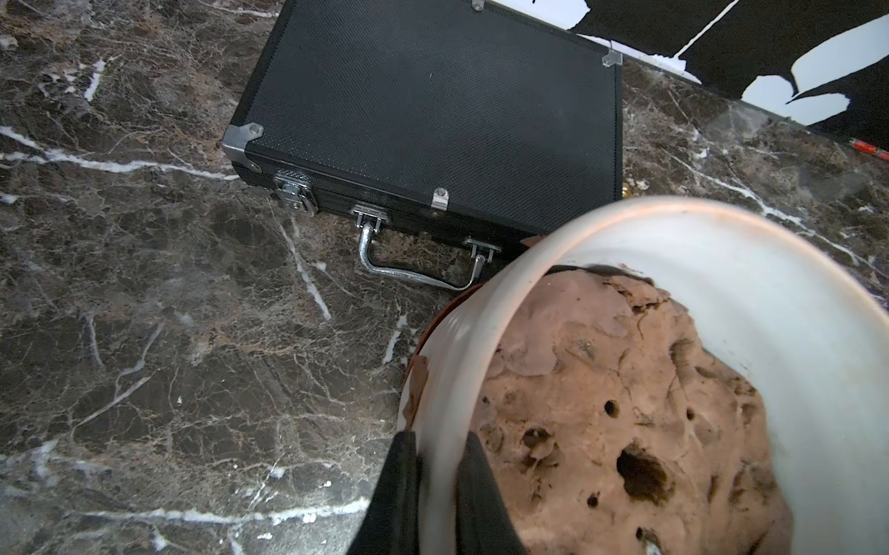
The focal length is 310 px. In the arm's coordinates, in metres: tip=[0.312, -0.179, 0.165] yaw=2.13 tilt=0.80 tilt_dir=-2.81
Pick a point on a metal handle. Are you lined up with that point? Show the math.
Metal handle: pixel (368, 228)
Spot straight below the gripper: (436, 445)
Gap right in the image ≈ -0.025 m
Gap up in the image ≈ 0.123 m
Image right, in the arm's axes = (cos(yaw), sin(yaw)) = (cos(2.13), sin(2.13)) = (-0.531, 0.848)
Image up, in the arm's axes = (-sin(yaw), cos(yaw)) = (-0.848, -0.531)
Move = gap right × image right + gap up × image up = -0.025 × (-0.531, 0.848) + 0.123 × (-0.848, -0.531) = (-0.091, -0.087) m
Goal = tip + move = (0.312, -0.179) + (-0.091, -0.087) = (0.221, -0.266) m
Length of the move = √((-0.091)² + (-0.087)²) = 0.126 m
Lined up (within 0.02 m)? 0.126 ≥ 0.02, so no
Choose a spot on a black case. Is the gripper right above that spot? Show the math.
Black case: pixel (403, 99)
Spot straight below the gripper: (436, 445)
Gap right in the image ≈ -0.005 m
Gap up in the image ≈ 0.207 m
Image right, in the arm's axes = (cos(yaw), sin(yaw)) = (cos(2.13), sin(2.13)) = (-0.531, 0.848)
Image up, in the arm's axes = (-sin(yaw), cos(yaw)) = (-0.848, -0.531)
Move = gap right × image right + gap up × image up = -0.005 × (-0.531, 0.848) + 0.207 × (-0.848, -0.531) = (-0.173, -0.114) m
Goal = tip + move = (0.312, -0.179) + (-0.173, -0.114) = (0.139, -0.293) m
Length of the move = √((-0.173)² + (-0.114)²) = 0.207 m
Lined up (within 0.02 m)? 0.207 ≥ 0.02, so no
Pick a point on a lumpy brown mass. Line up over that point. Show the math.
Lumpy brown mass: pixel (618, 424)
Spot straight below the gripper: (436, 445)
Gap right in the image ≈ 0.075 m
Gap up in the image ≈ 0.001 m
Image right, in the arm's axes = (cos(yaw), sin(yaw)) = (cos(2.13), sin(2.13)) = (-0.531, 0.848)
Image up, in the arm's axes = (-sin(yaw), cos(yaw)) = (-0.848, -0.531)
Move = gap right × image right + gap up × image up = 0.075 × (-0.531, 0.848) + 0.001 × (-0.848, -0.531) = (-0.041, 0.063) m
Goal = tip + move = (0.312, -0.179) + (-0.041, 0.063) = (0.271, -0.116) m
Length of the move = √((-0.041)² + 0.063²) = 0.075 m
Lined up before the move (within 0.02 m)? 0.075 ≥ 0.02, so no
